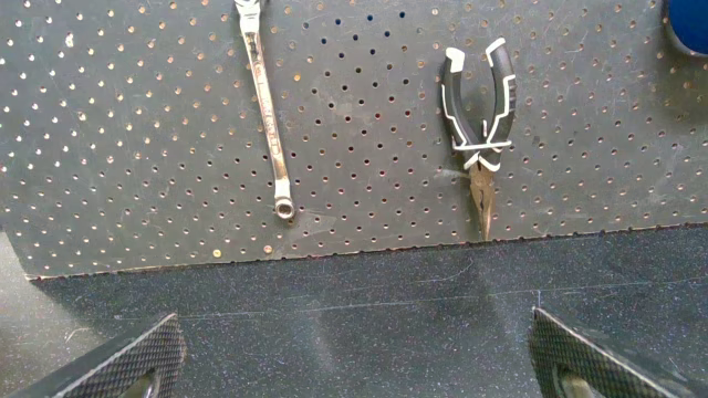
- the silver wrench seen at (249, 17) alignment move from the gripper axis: Left: 3.4 in / up: 3.1 in
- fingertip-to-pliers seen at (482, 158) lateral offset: Right: 3.9 in
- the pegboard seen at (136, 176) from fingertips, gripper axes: Left: 8.3 in / down: 2.2 in / forward: 8.9 in
